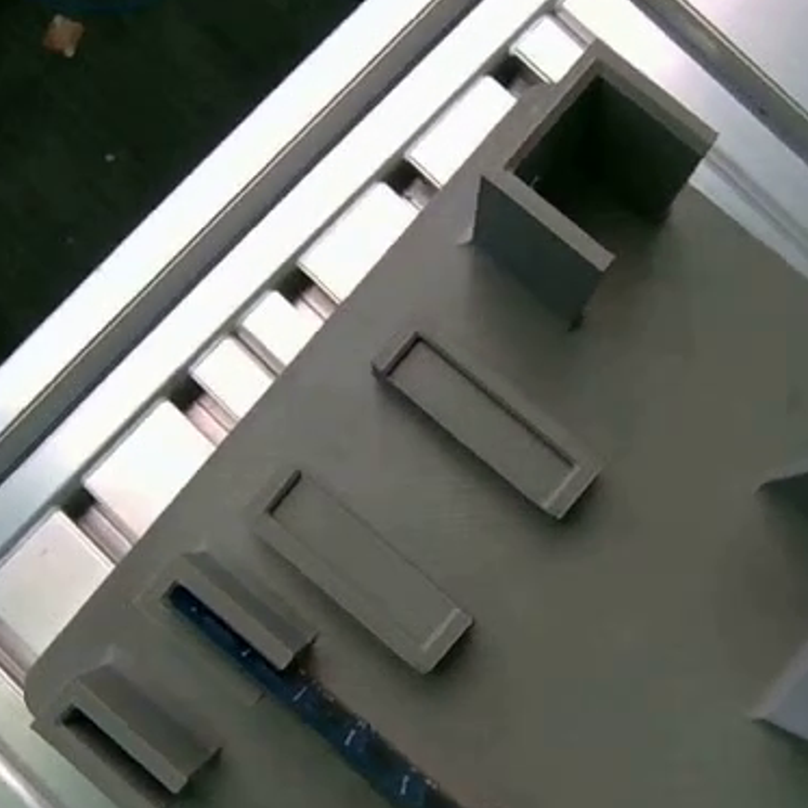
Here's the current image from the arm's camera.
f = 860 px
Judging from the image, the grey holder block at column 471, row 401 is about 6 cm long.
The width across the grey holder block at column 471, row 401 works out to 2 cm.
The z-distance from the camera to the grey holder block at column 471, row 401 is 20 cm.
